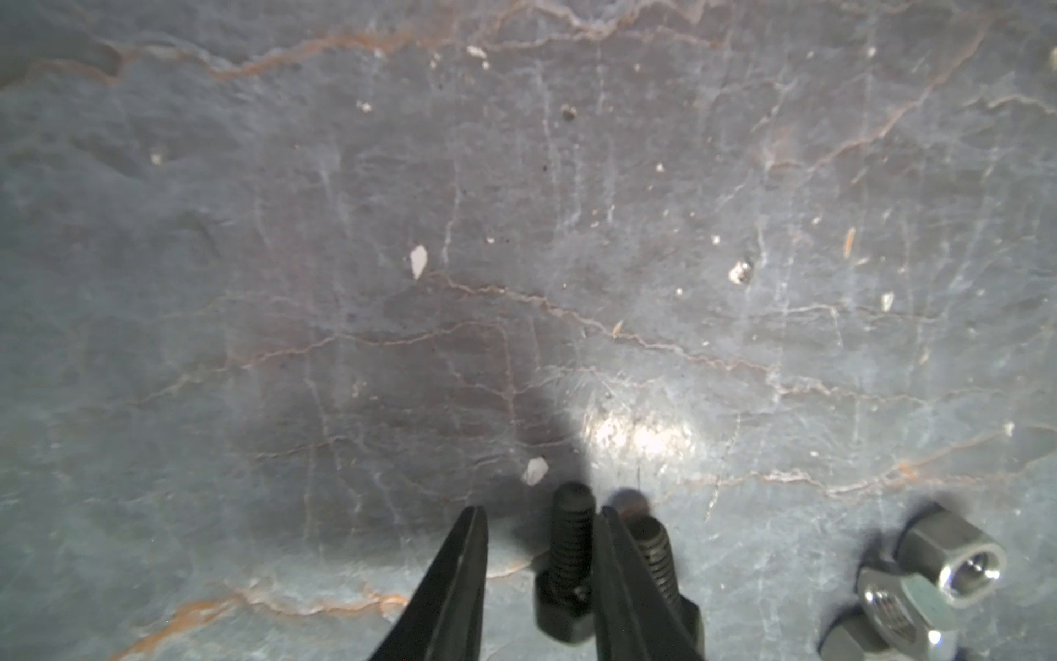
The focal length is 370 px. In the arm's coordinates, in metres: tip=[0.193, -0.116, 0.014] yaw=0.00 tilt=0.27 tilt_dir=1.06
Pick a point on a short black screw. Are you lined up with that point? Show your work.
Short black screw: at (574, 499)
Where the gripper would land: (527, 506)
Error right in the picture ≈ 0.012 m
Error up in the picture ≈ 0.004 m
Picture right, in the arm's axes = (cos(yaw), sin(yaw)) = (cos(0.00), sin(0.00)) = (1.000, 0.000)
Picture up, in the arm's axes = (-sin(yaw), cos(yaw)) = (0.000, 1.000)
Move = error right × picture right + error up × picture up = 0.012 × (1.000, 0.000) + 0.004 × (0.000, 1.000) = (0.012, 0.004) m
Target = tip + move = (0.193, -0.116) + (0.012, 0.004) = (0.205, -0.112) m
Distance to move = √(0.012² + 0.004²) = 0.013 m
Lined up (within 0.02 m)? 0.013 < 0.02, so yes
